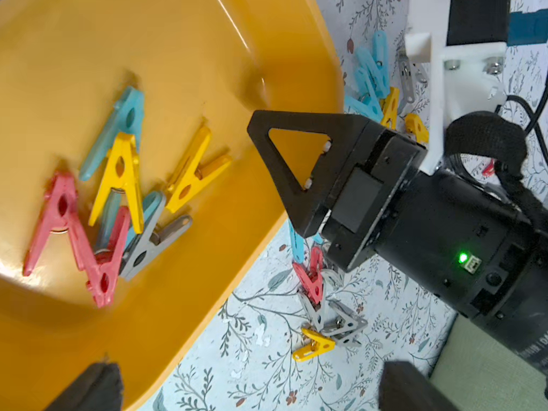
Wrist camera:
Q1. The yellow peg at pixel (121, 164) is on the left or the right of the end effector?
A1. left

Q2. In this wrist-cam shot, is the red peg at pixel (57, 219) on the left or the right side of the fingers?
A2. left

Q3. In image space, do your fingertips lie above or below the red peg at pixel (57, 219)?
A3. below

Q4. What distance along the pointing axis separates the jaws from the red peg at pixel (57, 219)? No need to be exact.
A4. roughly 10 cm

